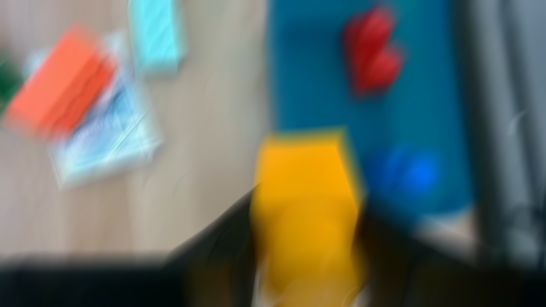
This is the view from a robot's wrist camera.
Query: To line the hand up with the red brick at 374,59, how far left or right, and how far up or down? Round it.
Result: 7 centimetres to the right, then 5 centimetres up
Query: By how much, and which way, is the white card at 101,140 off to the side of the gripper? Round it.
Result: 13 centimetres to the left
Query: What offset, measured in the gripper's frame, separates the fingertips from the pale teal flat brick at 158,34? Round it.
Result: 10 centimetres to the left, then 7 centimetres up, then 14 centimetres forward
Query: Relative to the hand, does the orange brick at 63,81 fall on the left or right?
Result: Left
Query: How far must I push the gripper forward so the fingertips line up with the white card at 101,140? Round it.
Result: Approx. 9 centimetres
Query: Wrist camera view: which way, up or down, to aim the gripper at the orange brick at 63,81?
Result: Up
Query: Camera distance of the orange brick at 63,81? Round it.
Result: Approx. 17 centimetres
